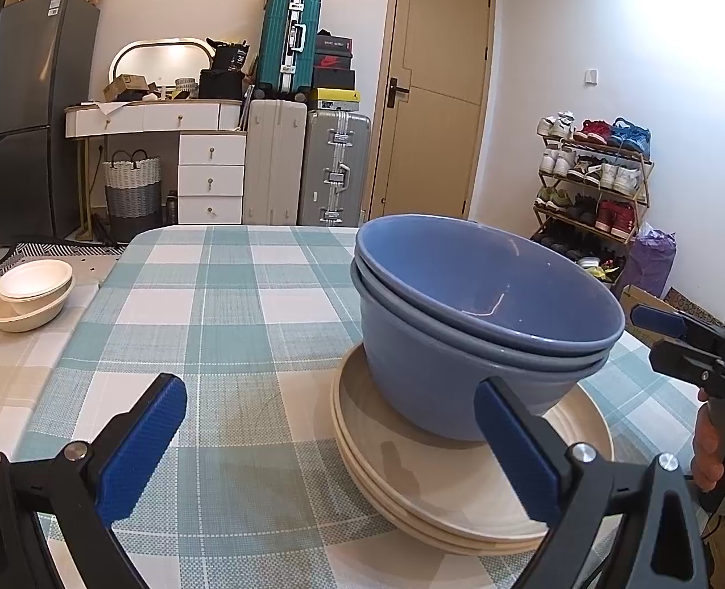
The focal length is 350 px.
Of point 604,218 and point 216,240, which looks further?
point 604,218

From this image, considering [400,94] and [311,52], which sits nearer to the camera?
[311,52]

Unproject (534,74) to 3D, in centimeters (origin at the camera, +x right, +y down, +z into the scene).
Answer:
(158.1, -189.5, 236.8)

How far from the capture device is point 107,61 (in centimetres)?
163.6

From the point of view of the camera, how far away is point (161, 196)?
2.045 metres

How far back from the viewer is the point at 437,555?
6.93 inches

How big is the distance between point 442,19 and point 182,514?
11.759 ft

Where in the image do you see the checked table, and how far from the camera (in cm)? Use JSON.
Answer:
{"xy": [224, 317], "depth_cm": 39.0}

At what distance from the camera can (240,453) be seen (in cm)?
22.8

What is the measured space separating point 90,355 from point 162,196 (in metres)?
2.264

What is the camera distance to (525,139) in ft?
8.721

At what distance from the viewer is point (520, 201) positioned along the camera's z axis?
111.21 inches

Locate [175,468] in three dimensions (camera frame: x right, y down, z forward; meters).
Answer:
(-0.127, 0.125, 0.199)

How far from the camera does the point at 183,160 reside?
1.848 metres

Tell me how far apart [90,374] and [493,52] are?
3.793m

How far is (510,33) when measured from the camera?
97.37 inches

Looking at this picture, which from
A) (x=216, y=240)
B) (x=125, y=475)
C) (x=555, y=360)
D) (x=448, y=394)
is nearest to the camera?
(x=125, y=475)

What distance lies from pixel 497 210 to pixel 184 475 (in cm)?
340.8
